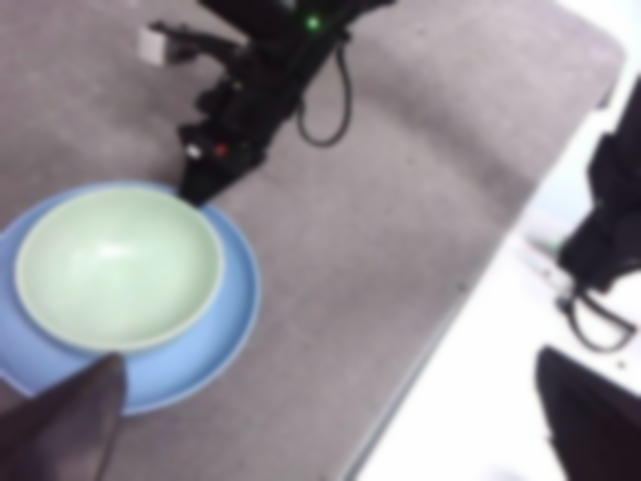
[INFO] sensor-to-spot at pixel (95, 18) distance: 26 inches
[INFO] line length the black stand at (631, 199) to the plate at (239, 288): 13 inches
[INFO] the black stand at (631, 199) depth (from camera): 19 inches
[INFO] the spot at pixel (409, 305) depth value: 20 inches
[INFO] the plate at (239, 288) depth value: 19 inches
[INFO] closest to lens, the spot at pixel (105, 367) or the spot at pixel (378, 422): the spot at pixel (105, 367)
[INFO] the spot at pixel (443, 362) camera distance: 19 inches
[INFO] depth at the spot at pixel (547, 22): 35 inches
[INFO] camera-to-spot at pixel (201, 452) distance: 16 inches
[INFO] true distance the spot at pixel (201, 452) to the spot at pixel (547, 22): 32 inches
